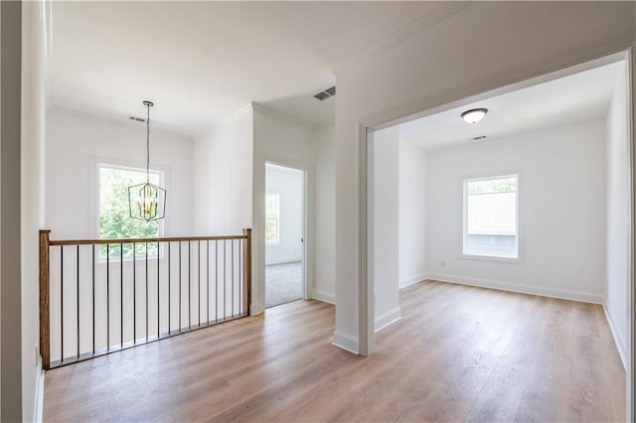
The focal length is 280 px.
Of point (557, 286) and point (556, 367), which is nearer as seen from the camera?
point (556, 367)

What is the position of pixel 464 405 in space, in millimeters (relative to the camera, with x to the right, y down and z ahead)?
(969, 1285, 1855)

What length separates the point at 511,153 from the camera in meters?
4.94

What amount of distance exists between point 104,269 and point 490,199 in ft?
22.1

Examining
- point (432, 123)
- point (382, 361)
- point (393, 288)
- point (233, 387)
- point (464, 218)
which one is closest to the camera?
point (233, 387)

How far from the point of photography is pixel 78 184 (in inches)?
162

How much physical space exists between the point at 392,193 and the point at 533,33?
6.79 ft

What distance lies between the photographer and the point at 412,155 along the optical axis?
219 inches

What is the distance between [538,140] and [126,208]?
689 centimetres

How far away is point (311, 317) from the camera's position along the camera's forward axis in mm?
3592

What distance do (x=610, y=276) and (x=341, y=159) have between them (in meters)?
3.81

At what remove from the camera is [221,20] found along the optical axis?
7.13ft

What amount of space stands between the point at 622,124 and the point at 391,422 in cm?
342

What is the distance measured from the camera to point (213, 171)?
15.5 feet

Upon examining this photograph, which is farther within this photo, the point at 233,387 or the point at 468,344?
the point at 468,344

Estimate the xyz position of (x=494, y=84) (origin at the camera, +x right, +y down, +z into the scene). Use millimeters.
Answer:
(1140, -819, 1812)

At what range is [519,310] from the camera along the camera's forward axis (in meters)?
3.82

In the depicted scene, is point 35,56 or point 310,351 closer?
point 35,56

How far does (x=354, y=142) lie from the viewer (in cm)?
264

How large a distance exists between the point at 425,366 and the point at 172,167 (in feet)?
16.1

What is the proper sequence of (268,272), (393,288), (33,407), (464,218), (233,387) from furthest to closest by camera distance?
1. (268,272)
2. (464,218)
3. (393,288)
4. (233,387)
5. (33,407)

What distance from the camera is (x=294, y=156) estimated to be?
433 cm

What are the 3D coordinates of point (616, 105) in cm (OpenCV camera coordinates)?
(327, -116, 307)
